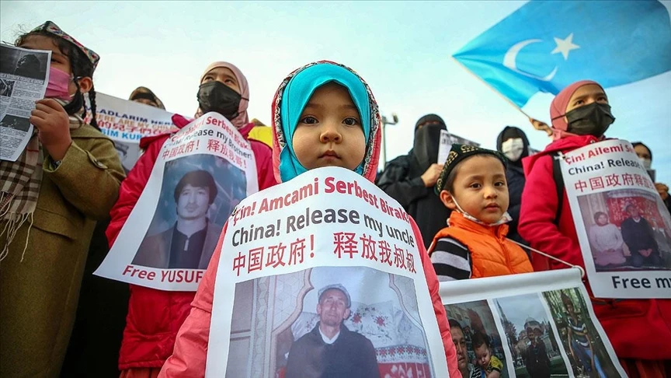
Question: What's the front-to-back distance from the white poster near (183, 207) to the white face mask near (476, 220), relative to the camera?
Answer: 214 mm

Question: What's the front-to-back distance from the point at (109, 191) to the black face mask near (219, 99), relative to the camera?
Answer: 251 mm

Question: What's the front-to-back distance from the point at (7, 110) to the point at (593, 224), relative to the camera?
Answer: 225 mm

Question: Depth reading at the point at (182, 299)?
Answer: 935 mm

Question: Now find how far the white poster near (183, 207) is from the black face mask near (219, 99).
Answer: 447 mm

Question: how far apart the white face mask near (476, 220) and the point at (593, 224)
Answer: 305 mm

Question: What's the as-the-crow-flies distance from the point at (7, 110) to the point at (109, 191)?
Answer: 263 mm

